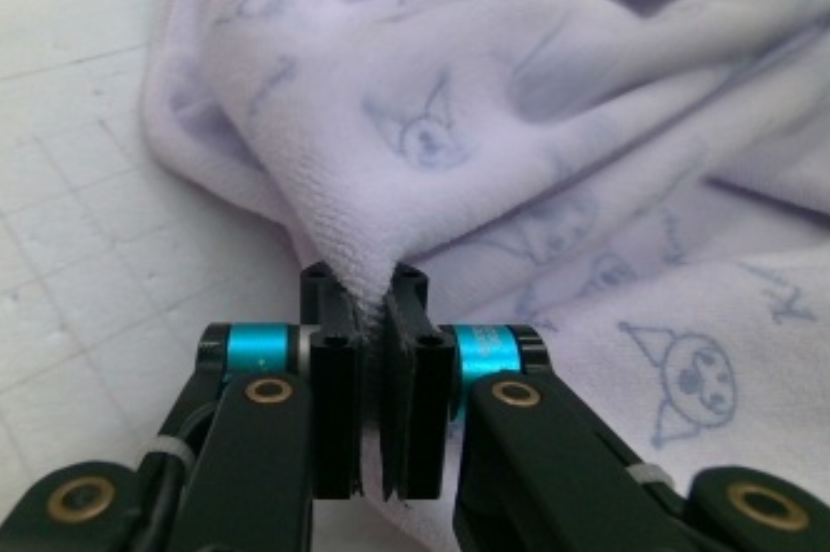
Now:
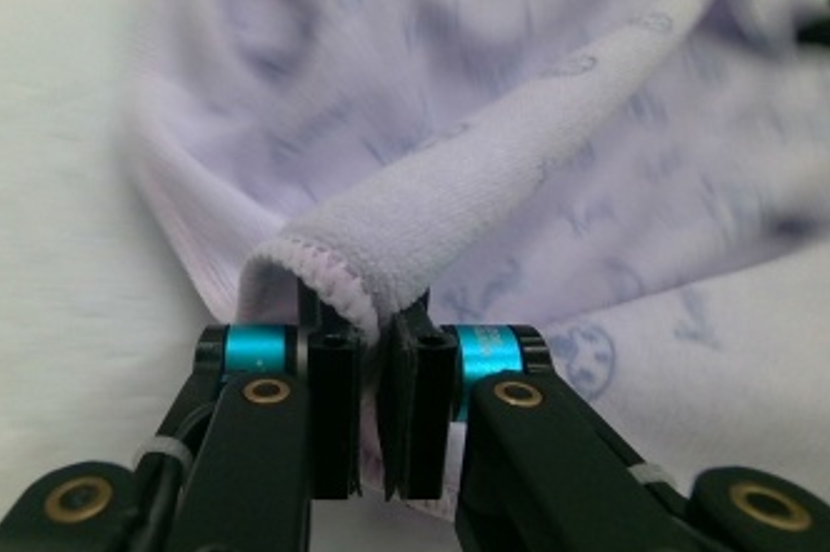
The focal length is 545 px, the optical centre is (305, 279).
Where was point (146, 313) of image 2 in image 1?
[168, 242]
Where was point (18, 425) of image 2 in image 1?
[47, 331]
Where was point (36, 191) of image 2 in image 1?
[63, 134]
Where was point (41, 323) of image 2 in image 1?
[68, 245]
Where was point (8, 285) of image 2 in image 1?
[37, 212]
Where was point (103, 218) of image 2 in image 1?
[127, 160]
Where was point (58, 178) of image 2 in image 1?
[84, 125]
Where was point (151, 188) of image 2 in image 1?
[174, 134]
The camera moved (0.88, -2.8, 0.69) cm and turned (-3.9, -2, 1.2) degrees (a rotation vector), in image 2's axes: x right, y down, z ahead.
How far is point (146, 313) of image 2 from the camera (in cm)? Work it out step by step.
Same point in image 1: (168, 242)
Lens distortion: small
Without the rotation = (168, 242) rotated by (3.9, 2, -1.2) degrees = (186, 208)
Disparity in y = 208 - 313 = -105 px
Pixels from centre = 208 - 279 = -71 px
Depth = (focal length × move down - pixels from centre × move ahead) / disparity = (545 × (-2.8) - (-71) × 0.69) / (-105) = (-1526 - (-48.99)) / (-105) = -1477.01 / (-105) = 14.1 cm
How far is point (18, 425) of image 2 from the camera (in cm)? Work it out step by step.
Same point in image 1: (47, 331)
Lens distortion: small
Without the rotation = (47, 331) rotated by (3.9, 2, -1.2) degrees = (72, 298)
Disparity in y = 298 - 425 = -127 px
Pixels from centre = 298 - 279 = 19 px
Depth = (focal length × move down - pixels from centre × move ahead) / disparity = (545 × (-2.8) - 19 × 0.69) / (-127) = (-1526 - 13.11) / (-127) = -1539.11 / (-127) = 12.1 cm
